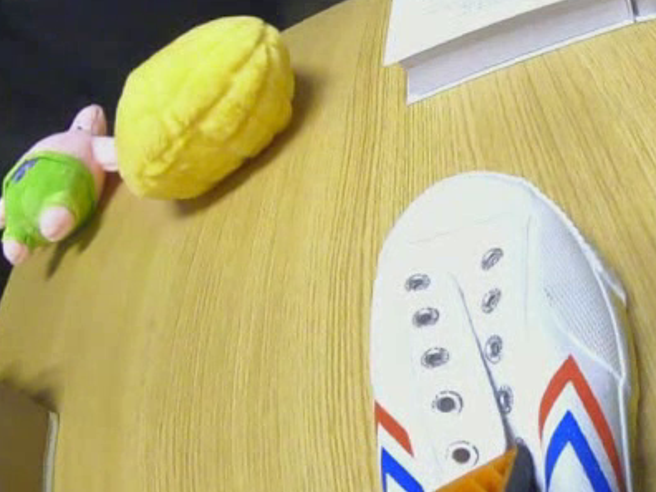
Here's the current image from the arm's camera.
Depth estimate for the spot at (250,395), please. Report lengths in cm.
Roughly 27.0 centimetres.
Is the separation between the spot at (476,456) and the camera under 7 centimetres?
No.
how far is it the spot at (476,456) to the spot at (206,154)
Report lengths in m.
About 0.310 metres.
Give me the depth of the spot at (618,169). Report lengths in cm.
The depth is 20.8 centimetres.
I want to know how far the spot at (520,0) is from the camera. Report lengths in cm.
It's 30.3 centimetres away.
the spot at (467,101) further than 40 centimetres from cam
No.
